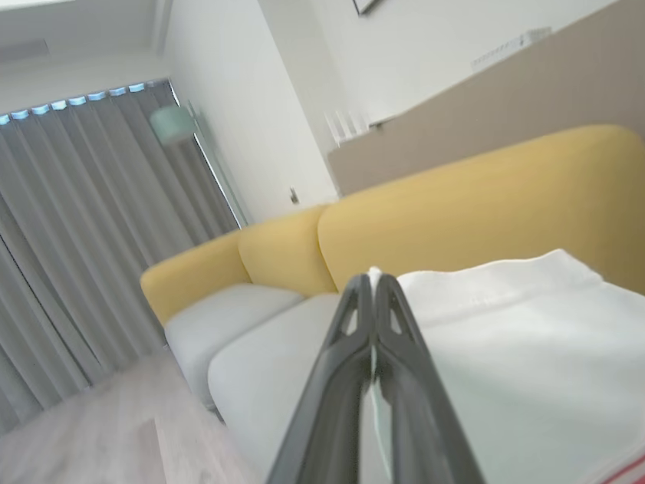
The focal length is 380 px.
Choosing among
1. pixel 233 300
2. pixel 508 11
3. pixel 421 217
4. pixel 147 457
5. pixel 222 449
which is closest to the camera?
pixel 421 217

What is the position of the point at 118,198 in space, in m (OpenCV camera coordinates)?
(-1.601, -0.344, 3.171)

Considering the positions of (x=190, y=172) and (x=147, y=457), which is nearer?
(x=147, y=457)

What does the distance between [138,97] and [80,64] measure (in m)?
0.43

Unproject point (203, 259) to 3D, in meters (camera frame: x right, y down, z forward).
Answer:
(-0.774, 0.118, 2.579)

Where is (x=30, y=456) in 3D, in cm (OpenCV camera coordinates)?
(-160.2, 118.1, 213.4)

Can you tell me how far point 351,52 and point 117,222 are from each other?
235.4cm

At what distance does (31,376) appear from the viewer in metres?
2.85

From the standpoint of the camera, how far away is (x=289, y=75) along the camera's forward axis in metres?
1.78

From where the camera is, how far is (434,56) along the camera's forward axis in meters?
1.40

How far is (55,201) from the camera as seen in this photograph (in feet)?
9.84

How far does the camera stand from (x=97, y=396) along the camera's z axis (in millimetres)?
2674

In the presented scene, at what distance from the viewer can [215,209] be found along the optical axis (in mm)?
3487

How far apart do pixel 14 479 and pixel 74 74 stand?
2715 millimetres

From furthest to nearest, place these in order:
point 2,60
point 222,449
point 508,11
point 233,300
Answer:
point 2,60, point 233,300, point 222,449, point 508,11

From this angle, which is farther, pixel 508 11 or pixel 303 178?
pixel 303 178

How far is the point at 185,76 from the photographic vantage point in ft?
9.84

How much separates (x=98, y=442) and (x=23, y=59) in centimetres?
261.0

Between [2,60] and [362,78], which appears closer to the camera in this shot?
[362,78]

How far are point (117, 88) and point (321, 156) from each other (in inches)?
88.27

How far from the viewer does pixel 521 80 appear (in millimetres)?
901

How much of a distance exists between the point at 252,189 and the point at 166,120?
2.561 feet

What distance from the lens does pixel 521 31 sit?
1099 millimetres
